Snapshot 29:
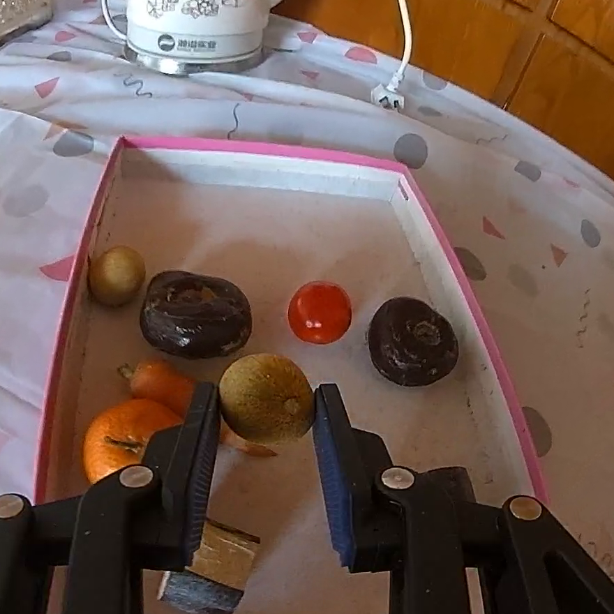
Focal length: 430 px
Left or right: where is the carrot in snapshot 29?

Left.

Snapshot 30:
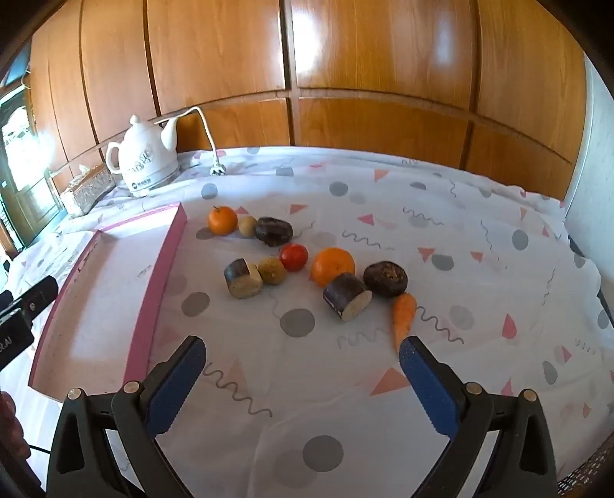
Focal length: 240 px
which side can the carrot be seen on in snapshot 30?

Right.

